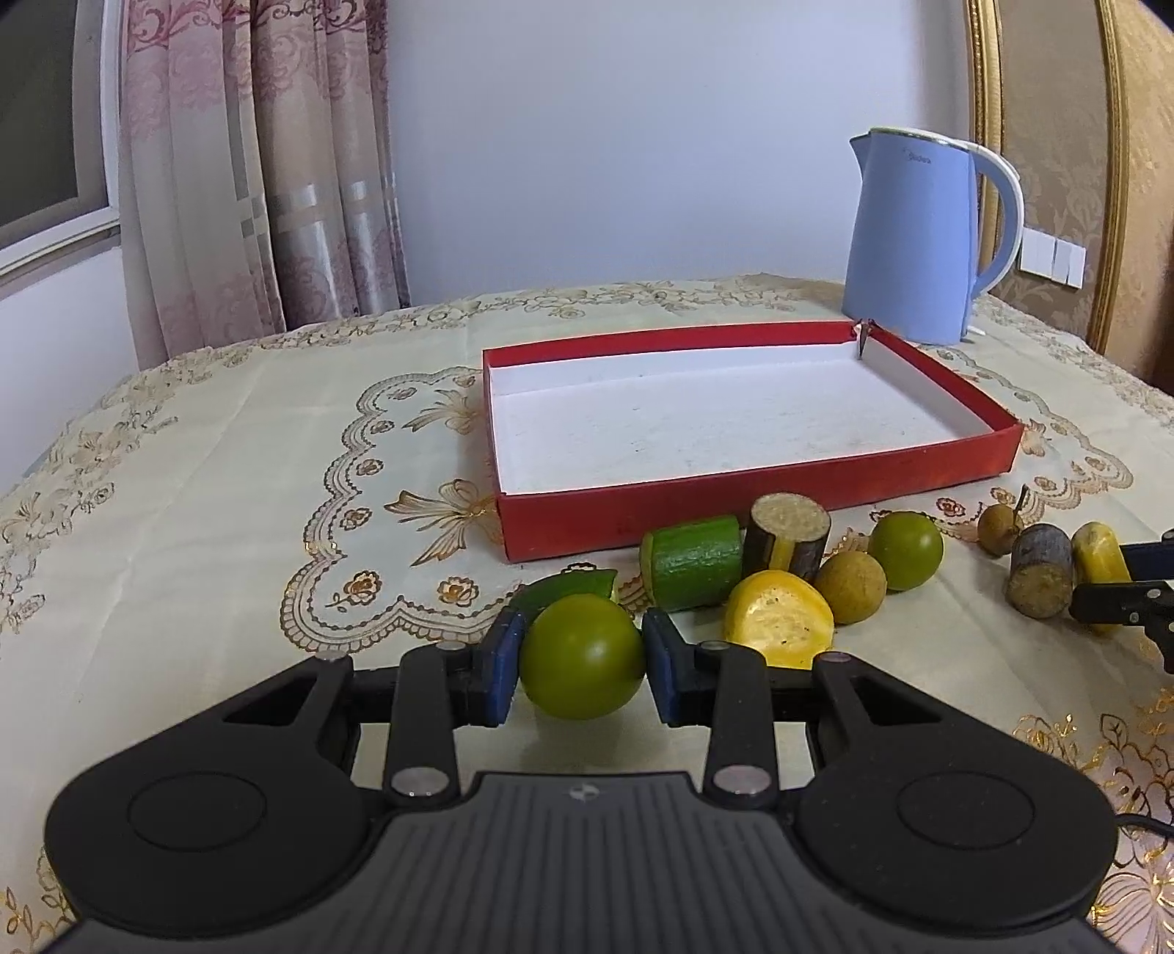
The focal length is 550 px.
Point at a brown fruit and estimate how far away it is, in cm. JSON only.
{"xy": [850, 585], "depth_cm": 18.9}
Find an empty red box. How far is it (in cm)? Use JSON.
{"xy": [756, 490], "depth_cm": 23.3}
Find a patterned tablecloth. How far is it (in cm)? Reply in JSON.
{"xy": [221, 478], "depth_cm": 30.5}
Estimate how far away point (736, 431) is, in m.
0.324
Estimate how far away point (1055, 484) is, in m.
0.268
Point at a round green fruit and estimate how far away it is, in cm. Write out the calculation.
Position in the image: (582, 655)
Opposite edges: (582, 594), (582, 720)
Size in the image = 720 − 594 = 126 px
Actual size ≈ 3.2 cm
Distance = focal length × actual size ÷ size in the image = 550 × 3.2 ÷ 126 = 14.0 cm
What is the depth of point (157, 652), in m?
0.186
